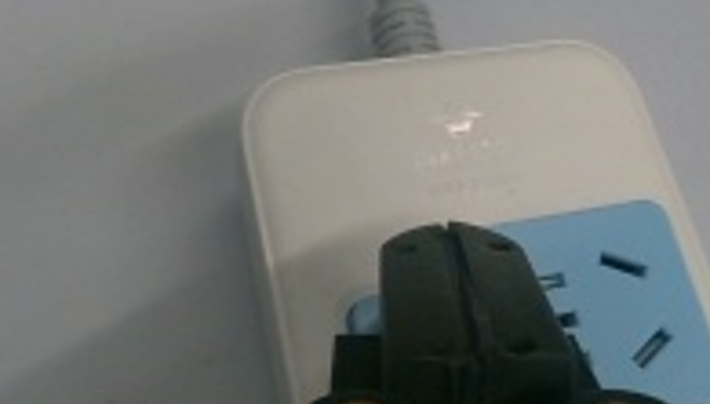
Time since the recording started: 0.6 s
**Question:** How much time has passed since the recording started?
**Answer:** 0.6 s have passed since the recording started.

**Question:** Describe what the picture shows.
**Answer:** A dark gripper is positioned over part of a power strip that lies on a plain, pale surface.

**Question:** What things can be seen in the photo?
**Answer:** A power strip with a cord and a dark gripper are in view on a plain surface.

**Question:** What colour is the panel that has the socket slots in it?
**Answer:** The panel is light blue.

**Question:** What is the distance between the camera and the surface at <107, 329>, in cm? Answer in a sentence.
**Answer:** The surface at <107, 329> sits about 13.9 cm away.

